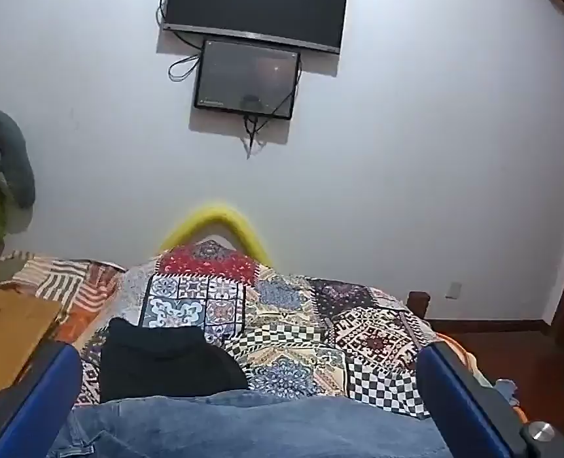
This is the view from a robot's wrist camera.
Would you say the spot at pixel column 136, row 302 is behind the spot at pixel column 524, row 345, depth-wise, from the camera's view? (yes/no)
No
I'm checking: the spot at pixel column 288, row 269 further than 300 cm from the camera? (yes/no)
No
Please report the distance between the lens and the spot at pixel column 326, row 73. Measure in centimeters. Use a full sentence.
The camera is separated from the spot at pixel column 326, row 73 by 165 cm.
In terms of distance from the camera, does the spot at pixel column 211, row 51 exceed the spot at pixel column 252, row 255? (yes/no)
No
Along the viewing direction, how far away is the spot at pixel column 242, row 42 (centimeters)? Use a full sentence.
Seen from the camera, the spot at pixel column 242, row 42 lies at a depth of 151 cm.
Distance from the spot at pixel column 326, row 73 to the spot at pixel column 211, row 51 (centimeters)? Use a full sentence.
Measured in 3D, the distance from the spot at pixel column 211, row 51 to the spot at pixel column 326, row 73 is 50 cm.
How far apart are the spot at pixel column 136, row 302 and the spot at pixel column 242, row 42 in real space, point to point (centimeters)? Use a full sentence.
A straight line from the spot at pixel column 136, row 302 to the spot at pixel column 242, row 42 would be 116 cm long.
